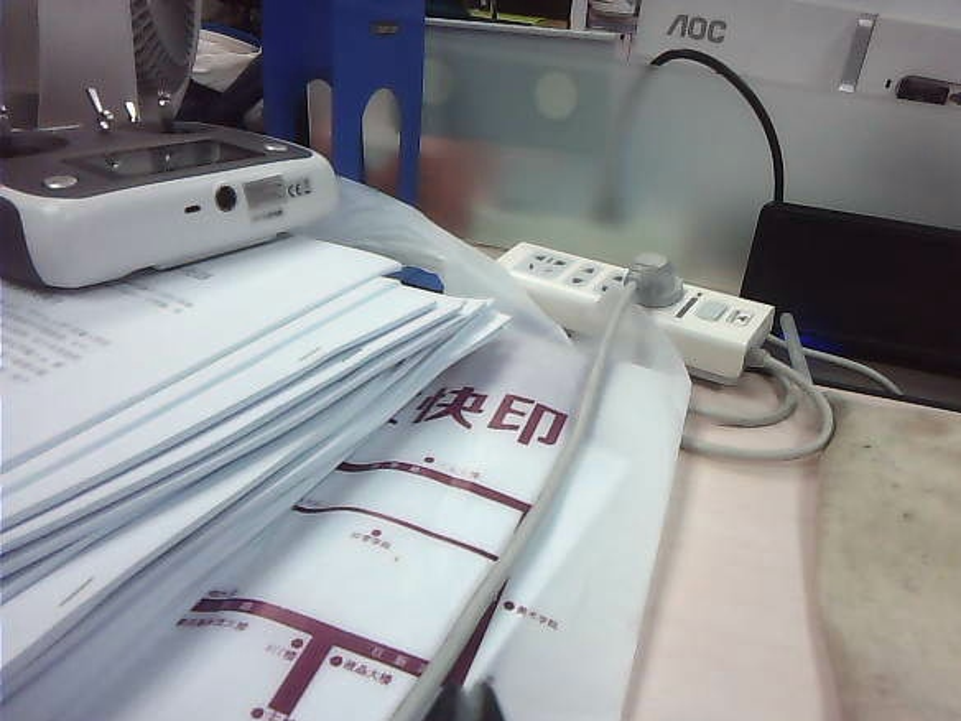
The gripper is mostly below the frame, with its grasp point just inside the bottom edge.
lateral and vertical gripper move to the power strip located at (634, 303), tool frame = 2.7 in to the right, 4.2 in down
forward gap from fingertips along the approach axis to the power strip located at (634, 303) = 15.7 in
